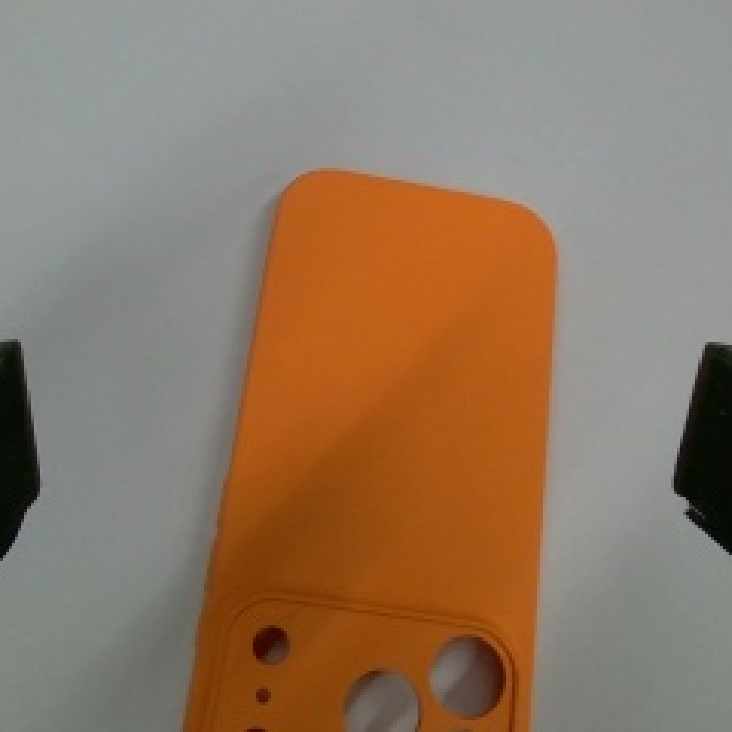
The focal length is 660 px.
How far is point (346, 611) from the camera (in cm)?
14.7
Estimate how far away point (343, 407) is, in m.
0.159
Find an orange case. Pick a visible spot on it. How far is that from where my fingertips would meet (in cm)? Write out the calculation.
Where the fingertips would meet: at (373, 378), depth ~ 11.2 cm
Orange case: at (373, 556), depth ~ 15.1 cm
Forward = object depth - fingertip depth = 15.1 - 11.2 = 3.9 cm
Right of the fingertips ~ 0.4 cm
Down from the fingertips ~ 4.1 cm
Total distance = sqrt(forward**2 + right**2 + down**2) = sqrt(3.9**2 + 0.4**2 + 4.1**2) = 5.7 cm
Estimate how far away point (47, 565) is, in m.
0.155
